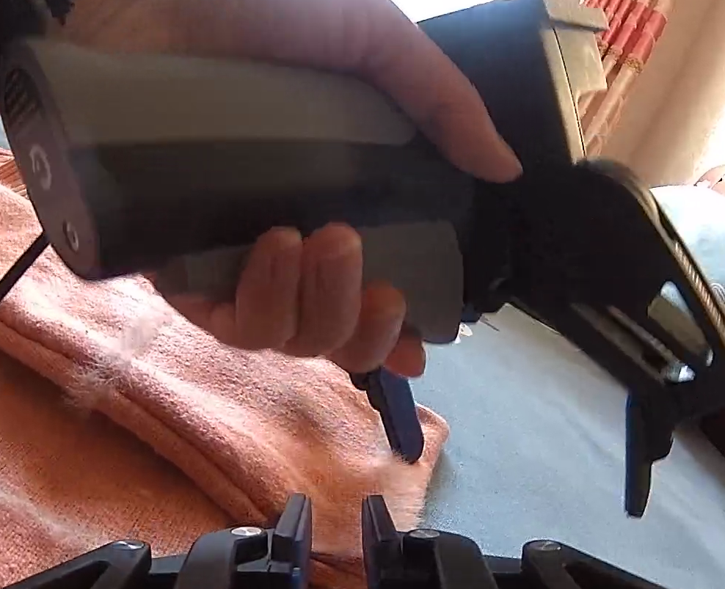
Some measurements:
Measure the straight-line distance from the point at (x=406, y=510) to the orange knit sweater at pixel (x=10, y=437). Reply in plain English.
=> Measured in 3D, the distance from the point at (x=406, y=510) to the orange knit sweater at pixel (x=10, y=437) is 144mm.
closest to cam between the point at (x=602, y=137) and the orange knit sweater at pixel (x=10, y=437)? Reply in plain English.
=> Between the point at (x=602, y=137) and the orange knit sweater at pixel (x=10, y=437), the one more in the foreground is the orange knit sweater at pixel (x=10, y=437).
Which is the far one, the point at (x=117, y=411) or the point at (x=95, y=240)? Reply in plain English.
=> Comparing how far the point at (x=117, y=411) and the point at (x=95, y=240) are from the camera, the farther is the point at (x=117, y=411).
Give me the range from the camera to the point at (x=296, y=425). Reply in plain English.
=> From the viewpoint of this photo, the point at (x=296, y=425) is 205mm away.
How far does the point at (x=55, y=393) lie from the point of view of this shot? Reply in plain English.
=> The depth of the point at (x=55, y=393) is 164mm.
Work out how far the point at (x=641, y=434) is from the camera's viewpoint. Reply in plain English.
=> From the lens, the point at (x=641, y=434) is about 153mm away.
